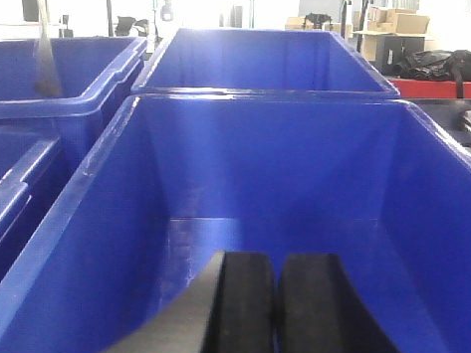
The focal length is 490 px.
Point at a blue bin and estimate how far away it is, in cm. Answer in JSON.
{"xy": [201, 60], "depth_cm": 101.7}
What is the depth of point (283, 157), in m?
0.63
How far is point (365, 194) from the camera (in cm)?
65.1
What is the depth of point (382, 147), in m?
0.63
